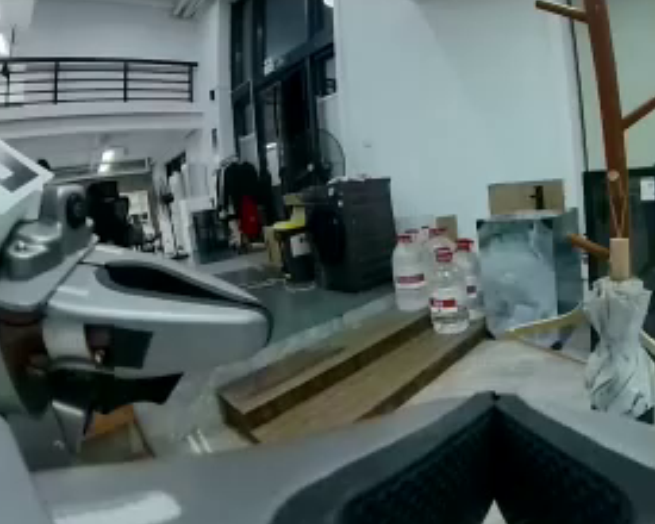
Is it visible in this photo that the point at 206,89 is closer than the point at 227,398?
No

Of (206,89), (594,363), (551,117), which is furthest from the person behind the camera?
(206,89)

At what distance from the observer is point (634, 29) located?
52.21 inches

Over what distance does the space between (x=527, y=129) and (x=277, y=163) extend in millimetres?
3794

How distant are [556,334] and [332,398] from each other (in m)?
1.229

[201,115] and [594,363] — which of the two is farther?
[201,115]

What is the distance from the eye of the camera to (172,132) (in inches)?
273.21

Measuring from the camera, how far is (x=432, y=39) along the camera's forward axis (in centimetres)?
238.9

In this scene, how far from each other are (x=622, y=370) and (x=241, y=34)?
22.091 ft

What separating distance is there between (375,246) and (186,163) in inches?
237.67

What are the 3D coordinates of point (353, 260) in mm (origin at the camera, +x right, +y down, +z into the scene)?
(182, -8, 2672)

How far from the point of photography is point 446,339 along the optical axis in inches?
79.27

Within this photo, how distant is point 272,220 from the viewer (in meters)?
5.560

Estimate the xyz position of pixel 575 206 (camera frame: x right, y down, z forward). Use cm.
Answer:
(148.7, -33.5, 182.9)

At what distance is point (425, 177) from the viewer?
2.768 m

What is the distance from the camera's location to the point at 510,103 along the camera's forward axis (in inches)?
78.88

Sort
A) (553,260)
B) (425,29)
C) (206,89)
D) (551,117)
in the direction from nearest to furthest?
(553,260) < (551,117) < (425,29) < (206,89)

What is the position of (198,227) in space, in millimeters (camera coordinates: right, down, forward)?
(-2314, -577, 6916)

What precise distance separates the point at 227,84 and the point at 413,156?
4571 mm

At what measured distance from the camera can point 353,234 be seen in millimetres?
2639

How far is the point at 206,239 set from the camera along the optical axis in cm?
670.1

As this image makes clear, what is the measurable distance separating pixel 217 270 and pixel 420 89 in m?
3.106

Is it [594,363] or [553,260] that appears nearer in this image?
[594,363]
